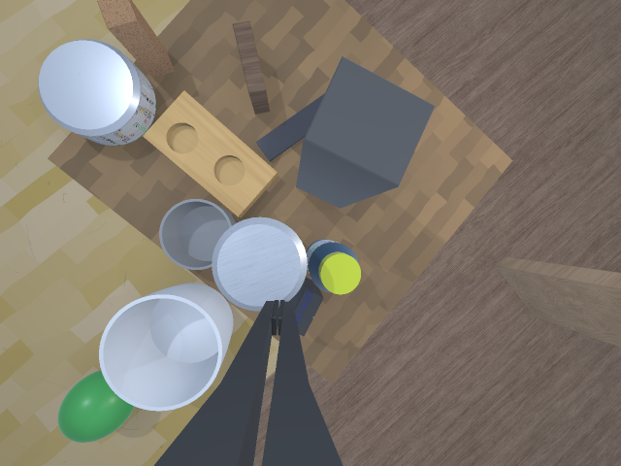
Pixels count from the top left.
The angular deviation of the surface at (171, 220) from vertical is 3 deg.
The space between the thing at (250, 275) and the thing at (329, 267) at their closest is 0.008 metres.
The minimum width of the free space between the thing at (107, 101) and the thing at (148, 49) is 0.005 metres.
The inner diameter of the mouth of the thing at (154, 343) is 0.089 metres.
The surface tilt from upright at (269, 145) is 90 deg.
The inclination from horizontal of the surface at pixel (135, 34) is 90 deg.
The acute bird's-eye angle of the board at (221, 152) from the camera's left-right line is 41 deg.
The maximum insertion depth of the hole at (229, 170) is 0.008 metres.
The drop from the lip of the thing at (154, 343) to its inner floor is 0.059 metres.
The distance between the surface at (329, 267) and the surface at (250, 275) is 0.065 metres.
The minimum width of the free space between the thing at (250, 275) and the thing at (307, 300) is 0.016 metres.
